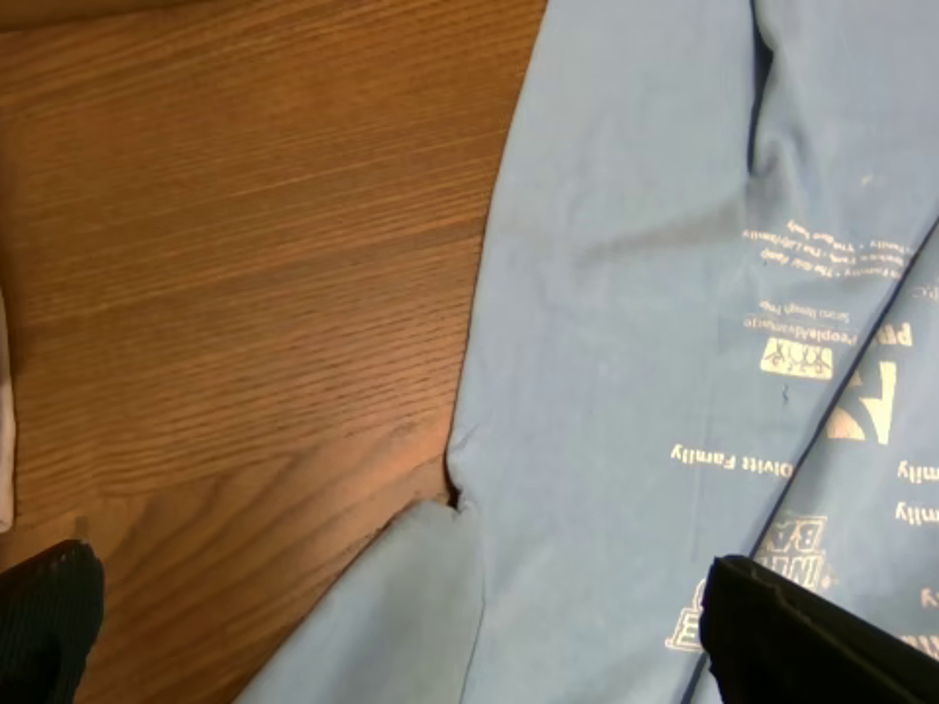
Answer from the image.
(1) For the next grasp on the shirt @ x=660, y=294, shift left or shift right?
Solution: right
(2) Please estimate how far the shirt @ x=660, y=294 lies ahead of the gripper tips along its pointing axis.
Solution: 24.1 cm
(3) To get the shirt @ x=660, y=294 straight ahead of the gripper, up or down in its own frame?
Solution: down
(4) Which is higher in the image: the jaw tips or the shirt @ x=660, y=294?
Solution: the shirt @ x=660, y=294
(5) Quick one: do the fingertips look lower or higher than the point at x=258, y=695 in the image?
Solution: higher
